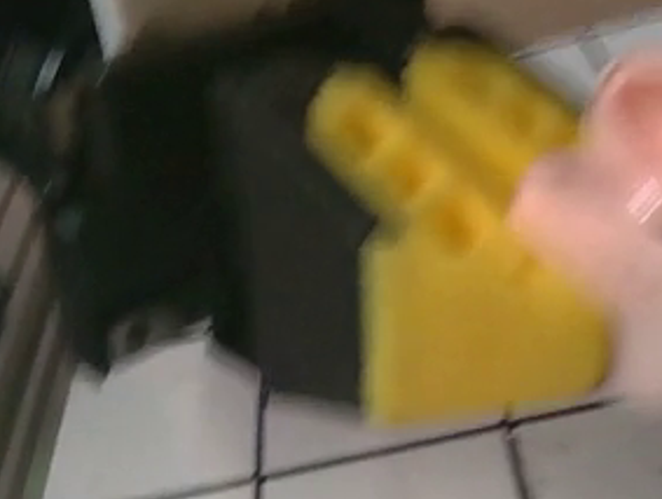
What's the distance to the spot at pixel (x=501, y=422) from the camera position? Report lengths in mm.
351
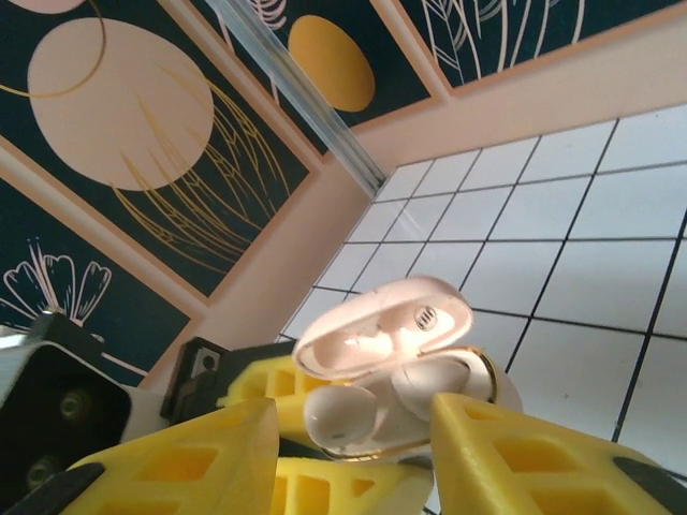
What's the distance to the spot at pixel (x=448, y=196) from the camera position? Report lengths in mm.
654
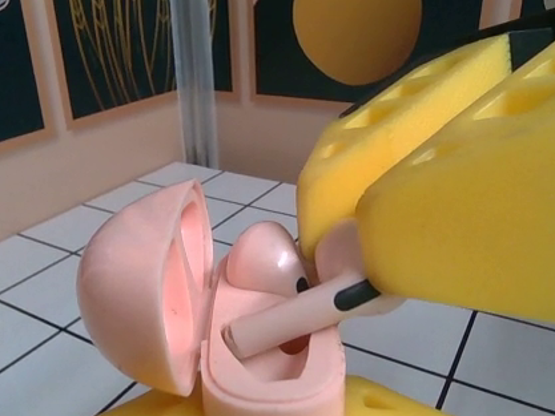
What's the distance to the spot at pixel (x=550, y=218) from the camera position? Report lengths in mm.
68
